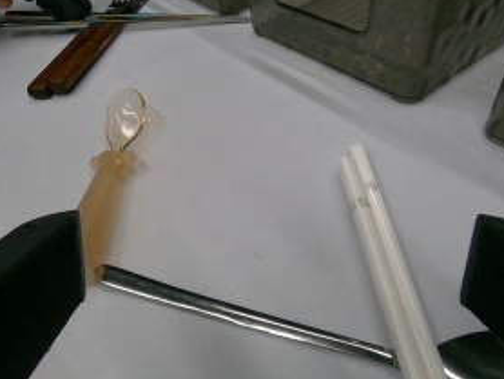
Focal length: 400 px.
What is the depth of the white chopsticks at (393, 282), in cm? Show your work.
True span ≈ 1.4 cm
Edges: (375, 289), (411, 276)
Span in pixels = √((411 − 375)² + (289 − 276)²) = 38 px
Depth = focal length × true span ÷ span in pixels = 400 × 1.4 ÷ 38 = 14.7 cm
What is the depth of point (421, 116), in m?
0.215
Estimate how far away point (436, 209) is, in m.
0.173
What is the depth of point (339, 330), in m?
0.143
